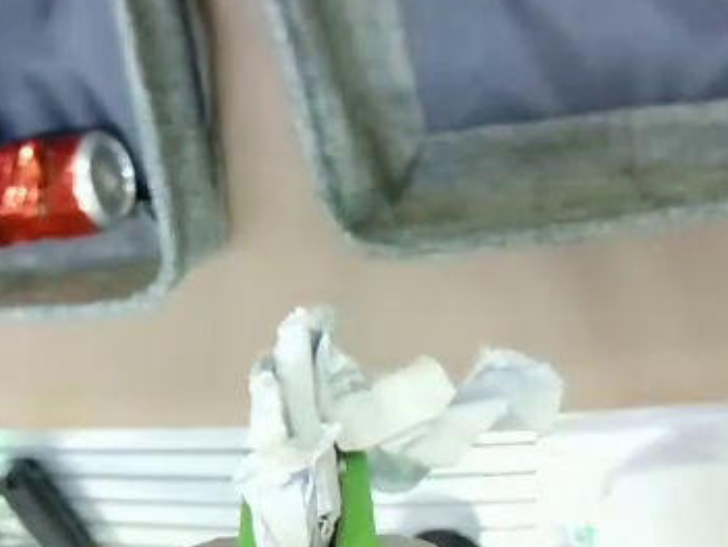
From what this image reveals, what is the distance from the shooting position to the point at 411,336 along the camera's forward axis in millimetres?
420

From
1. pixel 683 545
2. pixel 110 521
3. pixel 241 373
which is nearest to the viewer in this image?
pixel 241 373

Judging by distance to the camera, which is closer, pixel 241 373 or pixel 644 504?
pixel 241 373

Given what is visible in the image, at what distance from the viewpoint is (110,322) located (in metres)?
0.443

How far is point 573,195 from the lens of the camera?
34.1 cm

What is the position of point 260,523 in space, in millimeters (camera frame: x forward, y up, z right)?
(131, -45, -18)

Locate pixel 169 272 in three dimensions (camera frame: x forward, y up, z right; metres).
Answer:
(0.329, 0.001, -0.086)

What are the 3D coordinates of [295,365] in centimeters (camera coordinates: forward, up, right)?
(15.0, -1.8, -1.3)

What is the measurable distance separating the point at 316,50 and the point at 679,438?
0.439m

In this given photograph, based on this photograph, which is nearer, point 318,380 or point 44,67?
point 318,380

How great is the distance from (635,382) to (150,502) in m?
0.475

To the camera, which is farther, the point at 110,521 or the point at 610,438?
the point at 110,521

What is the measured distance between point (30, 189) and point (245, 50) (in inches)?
5.13

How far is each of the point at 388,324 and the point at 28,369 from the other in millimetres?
242

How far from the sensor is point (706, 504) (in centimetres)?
51.5

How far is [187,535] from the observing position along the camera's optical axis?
695 mm

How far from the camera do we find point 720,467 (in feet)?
1.797

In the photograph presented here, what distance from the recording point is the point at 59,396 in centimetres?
47.1

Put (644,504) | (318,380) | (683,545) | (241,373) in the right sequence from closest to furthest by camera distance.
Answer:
(318,380), (241,373), (683,545), (644,504)

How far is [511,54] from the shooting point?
349 millimetres

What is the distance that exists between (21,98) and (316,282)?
194 mm

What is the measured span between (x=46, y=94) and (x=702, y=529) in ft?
1.689

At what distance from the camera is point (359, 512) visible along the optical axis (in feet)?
0.447
